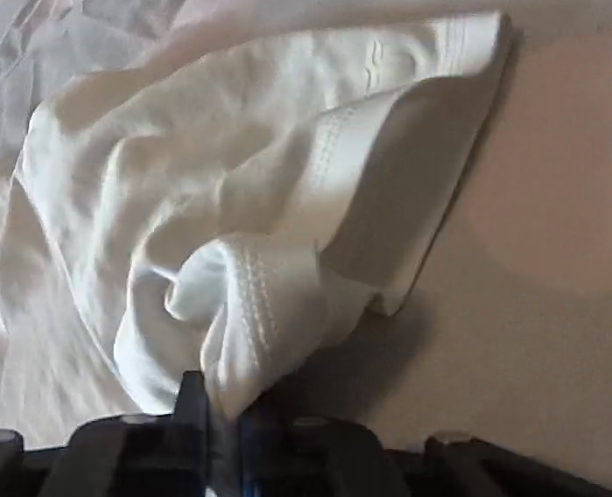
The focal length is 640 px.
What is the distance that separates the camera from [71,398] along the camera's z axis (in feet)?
0.623

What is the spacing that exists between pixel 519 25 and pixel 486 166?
0.178ft

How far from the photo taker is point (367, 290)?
0.148 meters

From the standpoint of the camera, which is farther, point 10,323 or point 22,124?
point 22,124

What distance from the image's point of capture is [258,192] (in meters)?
0.159

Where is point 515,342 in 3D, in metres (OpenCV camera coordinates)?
(0.047, 0.021, 0.141)

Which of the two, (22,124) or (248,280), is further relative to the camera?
(22,124)

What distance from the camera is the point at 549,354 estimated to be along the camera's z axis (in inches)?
5.35

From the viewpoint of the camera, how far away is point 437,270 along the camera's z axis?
156 millimetres

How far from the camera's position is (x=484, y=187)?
0.531 feet

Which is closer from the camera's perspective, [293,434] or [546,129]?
[293,434]

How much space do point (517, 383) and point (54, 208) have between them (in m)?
0.149

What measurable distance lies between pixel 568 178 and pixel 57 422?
0.163 meters

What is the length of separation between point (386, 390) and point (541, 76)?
95 mm

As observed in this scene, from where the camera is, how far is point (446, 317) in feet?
0.502

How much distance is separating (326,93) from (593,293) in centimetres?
9.1

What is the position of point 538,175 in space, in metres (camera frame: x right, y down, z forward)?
(0.059, -0.018, 0.157)

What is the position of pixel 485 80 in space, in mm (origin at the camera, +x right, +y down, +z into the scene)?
(48, -44, 166)

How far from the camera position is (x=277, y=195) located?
0.516ft

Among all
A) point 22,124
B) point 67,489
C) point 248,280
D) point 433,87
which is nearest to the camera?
point 67,489

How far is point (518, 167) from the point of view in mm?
162

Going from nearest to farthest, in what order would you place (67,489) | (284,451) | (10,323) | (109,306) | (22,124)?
(67,489)
(284,451)
(109,306)
(10,323)
(22,124)

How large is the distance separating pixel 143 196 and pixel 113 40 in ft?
0.614
